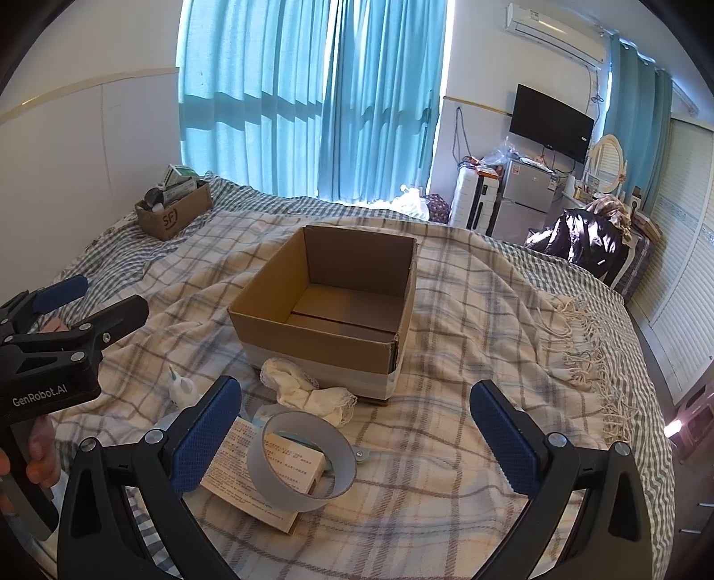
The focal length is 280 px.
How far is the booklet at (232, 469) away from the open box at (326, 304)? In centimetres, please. 30.8 centimetres
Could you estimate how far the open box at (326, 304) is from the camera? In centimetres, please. 45.0 centimetres
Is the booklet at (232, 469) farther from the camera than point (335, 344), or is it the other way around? Point (335, 344)
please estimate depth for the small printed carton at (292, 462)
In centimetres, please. 18.4 centimetres
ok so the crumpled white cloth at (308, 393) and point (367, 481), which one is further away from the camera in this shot The crumpled white cloth at (308, 393)
